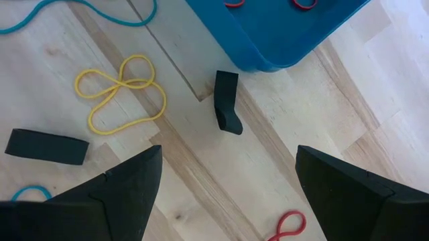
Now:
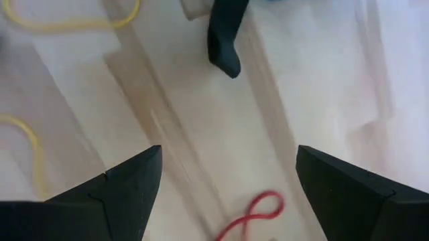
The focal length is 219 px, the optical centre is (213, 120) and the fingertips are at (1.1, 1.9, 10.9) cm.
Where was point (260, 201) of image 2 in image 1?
[285, 220]
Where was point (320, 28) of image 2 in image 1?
[298, 82]
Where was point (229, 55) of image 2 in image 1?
[231, 120]
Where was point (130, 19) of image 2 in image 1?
[162, 111]
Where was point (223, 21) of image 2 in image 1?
[222, 96]
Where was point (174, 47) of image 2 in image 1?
[194, 122]
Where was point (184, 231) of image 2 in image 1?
out of view
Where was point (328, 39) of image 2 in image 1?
[306, 87]
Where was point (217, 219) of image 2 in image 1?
[253, 240]
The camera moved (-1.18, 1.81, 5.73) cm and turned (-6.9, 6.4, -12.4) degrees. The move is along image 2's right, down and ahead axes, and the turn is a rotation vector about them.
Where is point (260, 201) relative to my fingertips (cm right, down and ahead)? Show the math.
In image 1: (285, 220)
Lens distortion: small
Corrected for the turn = (285, 220) rotated by (6.9, -6.4, 12.4) degrees = (238, 197)
Shift in x = 238 − 260 = -22 px
Pixels from centre = 238 − 213 = 25 px
Depth = (focal length × move right − pixels from centre × move ahead) / shift = (219 × (-1.18) − 25 × 5.73) / (-22) = (-258.42 − 143.25) / (-22) = -401.67 / (-22) = 18.3 cm
Right of the camera = (x − centre x) × depth / focal length = (260 − 213) × 18.3 / 219 = 3.9 cm
Down from the camera = (y − centre y) × depth / focal length = (201 − 120) × 18.3 / 219 = 6.8 cm
Offset = (right, down, depth) − fingertips = (3.9, 6.8, 18.3) − (1.1, 1.9, 10.9) = (2.8, 4.9, 7.4) cm
Between the fingers? no
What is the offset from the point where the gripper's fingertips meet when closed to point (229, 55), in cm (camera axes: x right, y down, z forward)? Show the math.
In image 1: (231, 120)
Lens distortion: small
Corrected for the turn = (231, 120) rotated by (6.9, -6.4, 12.4) degrees = (209, 95)
Shift in y = 95 − 55 = 40 px
Pixels from centre = 95 − 120 = -25 px
Depth = (focal length × move down − pixels from centre × move ahead) / shift = (219 × 1.81 − (-25) × 5.73) / 40 = (396.39 − (-143.25)) / 40 = 539.64 / 40 = 13.5 cm
Right of the camera = (x − centre x) × depth / focal length = (229 − 213) × 13.5 / 219 = 1.0 cm
Down from the camera = (y − centre y) × depth / focal length = (55 − 120) × 13.5 / 219 = -4.0 cm
Offset = (right, down, depth) − fingertips = (1.0, -4.0, 13.5) − (1.1, 1.9, 10.9) = (-0.1, -5.9, 2.6) cm
Between the fingers? no
